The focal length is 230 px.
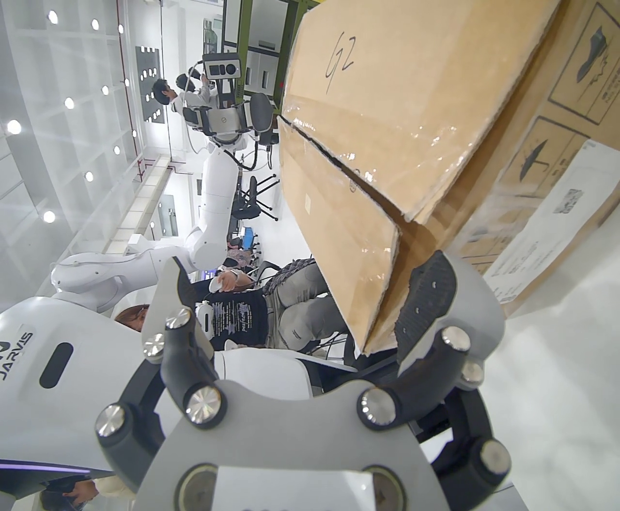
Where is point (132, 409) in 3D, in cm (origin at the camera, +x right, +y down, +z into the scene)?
(-4.8, 4.6, 6.3)

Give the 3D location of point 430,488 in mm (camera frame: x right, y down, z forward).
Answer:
(26, 48, 42)

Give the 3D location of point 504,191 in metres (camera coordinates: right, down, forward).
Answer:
(0.084, -0.024, 0.089)

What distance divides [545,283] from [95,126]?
7068mm

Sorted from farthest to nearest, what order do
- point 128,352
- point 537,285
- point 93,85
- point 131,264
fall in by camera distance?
point 93,85 > point 131,264 > point 128,352 > point 537,285

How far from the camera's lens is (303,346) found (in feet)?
3.52

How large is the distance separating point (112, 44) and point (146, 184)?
3.25m

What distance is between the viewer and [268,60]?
1601mm

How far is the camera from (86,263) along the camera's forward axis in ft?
1.64

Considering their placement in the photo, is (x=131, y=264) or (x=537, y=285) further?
(x=131, y=264)

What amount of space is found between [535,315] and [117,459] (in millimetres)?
299

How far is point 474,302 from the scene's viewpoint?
0.239 feet

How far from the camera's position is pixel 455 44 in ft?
0.27

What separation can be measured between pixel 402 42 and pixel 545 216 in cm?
11.6

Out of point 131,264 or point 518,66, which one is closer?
point 518,66

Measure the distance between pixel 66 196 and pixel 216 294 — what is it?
17.536 feet

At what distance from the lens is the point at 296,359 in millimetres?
544

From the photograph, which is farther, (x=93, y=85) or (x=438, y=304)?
(x=93, y=85)

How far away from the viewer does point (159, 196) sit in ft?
18.54

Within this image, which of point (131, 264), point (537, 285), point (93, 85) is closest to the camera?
point (537, 285)

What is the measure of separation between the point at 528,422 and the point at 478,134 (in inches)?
11.30

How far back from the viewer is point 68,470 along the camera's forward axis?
11.12 inches

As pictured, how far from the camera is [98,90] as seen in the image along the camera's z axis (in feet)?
15.36
